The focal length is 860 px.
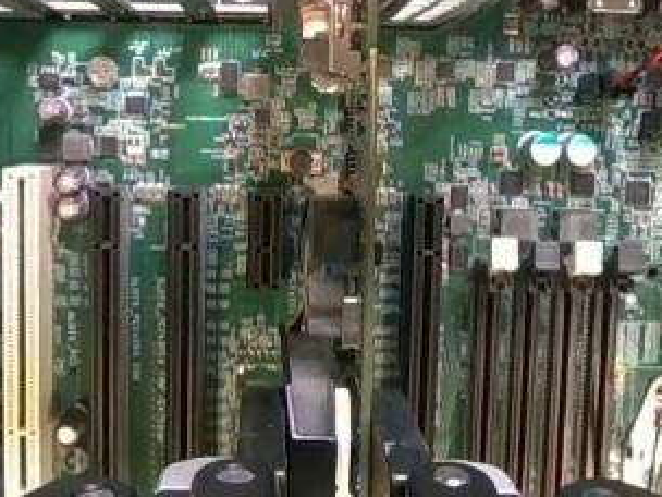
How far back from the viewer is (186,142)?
0.729 ft

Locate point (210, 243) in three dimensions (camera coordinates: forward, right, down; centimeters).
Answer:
(22.6, -3.2, -0.2)

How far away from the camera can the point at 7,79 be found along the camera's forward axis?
0.216 m

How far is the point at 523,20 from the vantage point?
0.224 m

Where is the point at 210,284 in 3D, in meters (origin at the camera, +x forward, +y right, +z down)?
(0.227, -0.032, 0.009)

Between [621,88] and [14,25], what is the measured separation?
154mm

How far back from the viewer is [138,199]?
223mm

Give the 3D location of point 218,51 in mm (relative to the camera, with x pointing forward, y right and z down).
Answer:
(220, -29, -52)

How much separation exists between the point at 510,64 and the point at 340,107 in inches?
1.79

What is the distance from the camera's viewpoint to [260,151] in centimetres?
22.4

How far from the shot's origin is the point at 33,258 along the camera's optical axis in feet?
0.694

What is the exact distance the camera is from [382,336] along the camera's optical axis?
0.763 ft

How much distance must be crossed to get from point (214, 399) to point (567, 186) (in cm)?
10.9

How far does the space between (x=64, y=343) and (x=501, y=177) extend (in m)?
0.123

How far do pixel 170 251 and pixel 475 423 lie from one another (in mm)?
93

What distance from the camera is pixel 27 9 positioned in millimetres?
201

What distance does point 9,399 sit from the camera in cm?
21.6

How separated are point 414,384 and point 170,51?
0.354 ft
